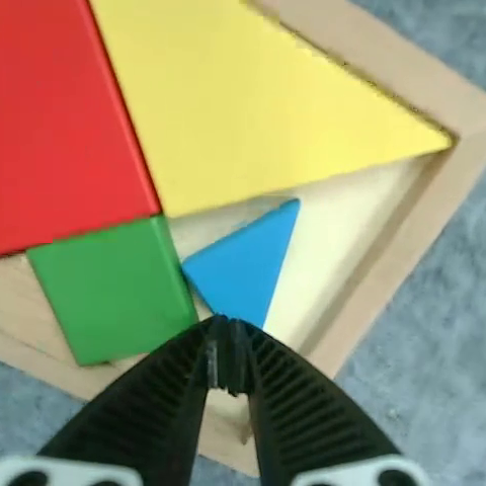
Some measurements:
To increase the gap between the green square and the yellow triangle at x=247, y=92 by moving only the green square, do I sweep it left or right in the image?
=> Left.
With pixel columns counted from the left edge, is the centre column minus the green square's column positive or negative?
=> Positive.
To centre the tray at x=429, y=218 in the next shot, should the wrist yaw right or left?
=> Right.
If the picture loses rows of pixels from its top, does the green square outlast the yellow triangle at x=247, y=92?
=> Yes.
